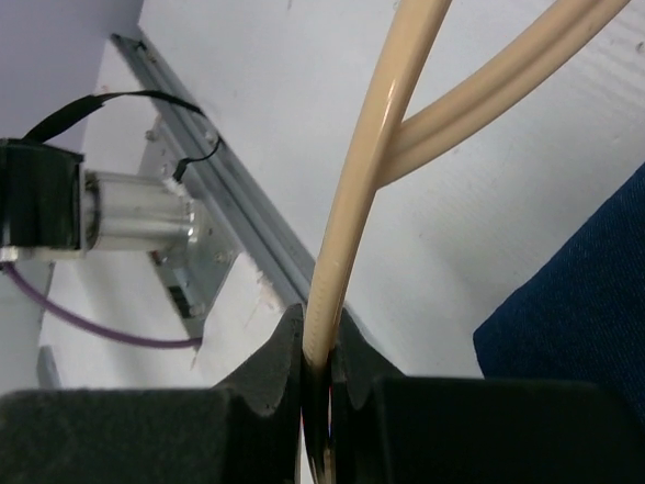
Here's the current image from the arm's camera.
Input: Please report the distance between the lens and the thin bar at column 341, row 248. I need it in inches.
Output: About 3.7 inches from the camera.
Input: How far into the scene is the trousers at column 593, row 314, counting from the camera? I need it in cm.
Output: Roughly 14.6 centimeters from the viewpoint.
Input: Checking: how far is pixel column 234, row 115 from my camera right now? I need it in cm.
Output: Maybe 34.5 centimeters.
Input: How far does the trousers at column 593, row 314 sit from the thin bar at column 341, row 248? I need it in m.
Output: Looks like 0.106 meters.
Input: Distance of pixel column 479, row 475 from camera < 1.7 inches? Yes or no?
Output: Yes
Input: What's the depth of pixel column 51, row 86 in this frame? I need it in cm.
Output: 53.4 centimeters or so.
